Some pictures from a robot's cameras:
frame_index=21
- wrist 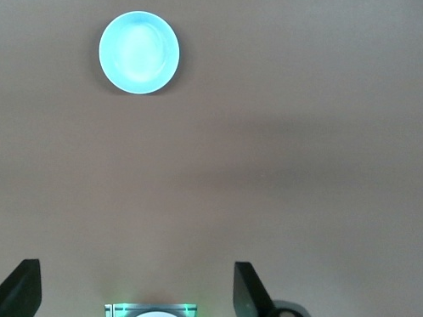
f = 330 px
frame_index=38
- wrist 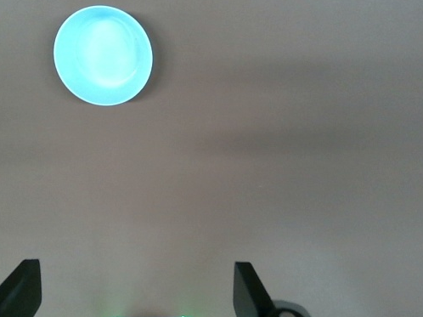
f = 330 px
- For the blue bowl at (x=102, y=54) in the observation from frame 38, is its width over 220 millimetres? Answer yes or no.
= No.
